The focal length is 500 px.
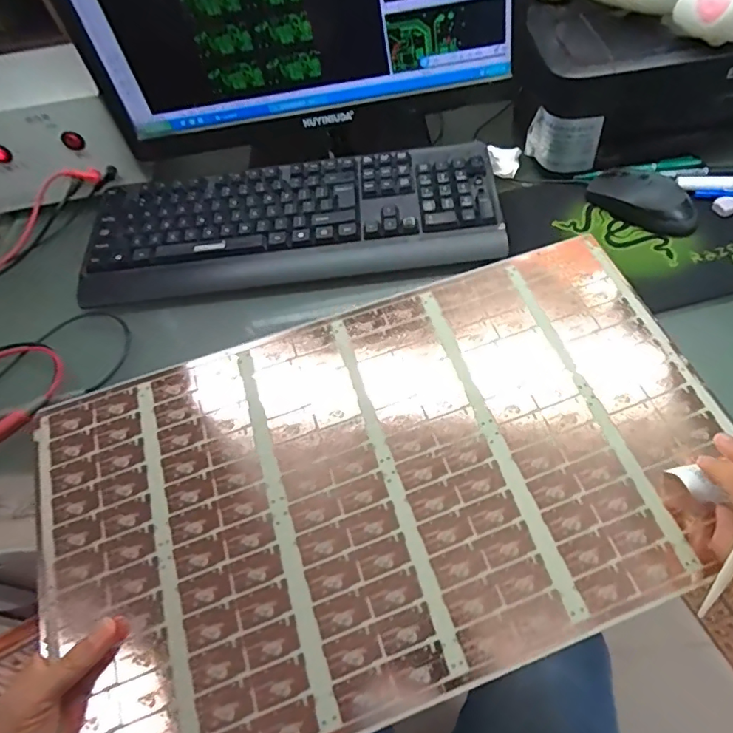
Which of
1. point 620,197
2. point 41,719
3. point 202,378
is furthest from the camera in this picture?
point 620,197

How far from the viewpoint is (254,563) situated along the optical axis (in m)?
0.36

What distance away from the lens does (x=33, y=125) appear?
614 millimetres

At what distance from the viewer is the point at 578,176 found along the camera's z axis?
544 millimetres

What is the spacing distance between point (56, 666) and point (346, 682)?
0.611 ft

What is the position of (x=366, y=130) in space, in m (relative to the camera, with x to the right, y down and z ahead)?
(0.004, -0.301, 0.644)

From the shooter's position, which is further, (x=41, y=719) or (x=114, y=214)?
(x=114, y=214)

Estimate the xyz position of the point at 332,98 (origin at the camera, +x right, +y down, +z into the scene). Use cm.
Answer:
(-3.4, -29.1, 55.3)

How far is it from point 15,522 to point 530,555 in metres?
0.39

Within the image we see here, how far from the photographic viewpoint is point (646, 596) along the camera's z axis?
1.019 ft

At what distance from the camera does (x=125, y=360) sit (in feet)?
1.63

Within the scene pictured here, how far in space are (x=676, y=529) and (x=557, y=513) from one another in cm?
8.1

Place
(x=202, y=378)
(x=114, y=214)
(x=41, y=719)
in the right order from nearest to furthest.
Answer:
1. (x=41, y=719)
2. (x=202, y=378)
3. (x=114, y=214)

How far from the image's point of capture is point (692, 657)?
0.88 metres

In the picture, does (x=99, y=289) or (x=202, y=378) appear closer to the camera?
(x=202, y=378)

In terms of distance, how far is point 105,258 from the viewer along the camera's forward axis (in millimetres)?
542

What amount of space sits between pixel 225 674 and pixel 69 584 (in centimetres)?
13.6

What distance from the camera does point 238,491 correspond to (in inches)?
15.40

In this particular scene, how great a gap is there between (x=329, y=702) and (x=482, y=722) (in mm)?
266

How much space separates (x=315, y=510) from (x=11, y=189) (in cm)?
57.3

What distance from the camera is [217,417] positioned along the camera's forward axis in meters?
0.42

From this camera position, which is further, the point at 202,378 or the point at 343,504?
the point at 202,378

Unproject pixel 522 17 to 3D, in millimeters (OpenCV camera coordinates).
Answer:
(163, -360, 503)
